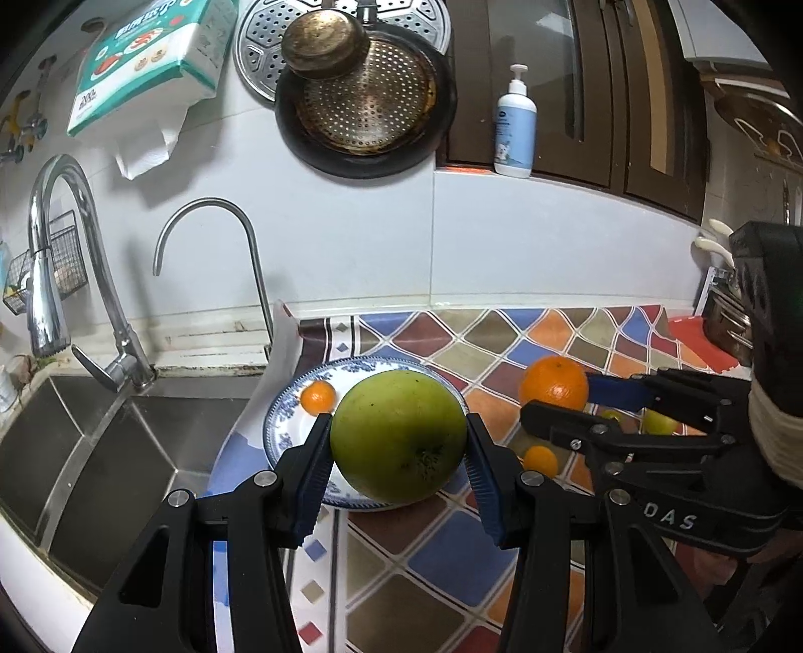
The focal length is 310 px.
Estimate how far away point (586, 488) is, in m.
0.233
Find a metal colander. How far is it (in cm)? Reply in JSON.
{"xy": [364, 109], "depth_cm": 27.9}
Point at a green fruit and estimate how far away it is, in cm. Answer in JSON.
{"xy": [397, 427], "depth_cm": 9.4}
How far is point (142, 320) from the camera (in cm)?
42.7
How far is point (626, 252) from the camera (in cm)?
44.4
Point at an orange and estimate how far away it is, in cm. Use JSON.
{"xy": [556, 379], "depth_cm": 14.8}
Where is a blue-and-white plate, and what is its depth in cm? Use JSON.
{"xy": [288, 425], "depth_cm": 30.6}
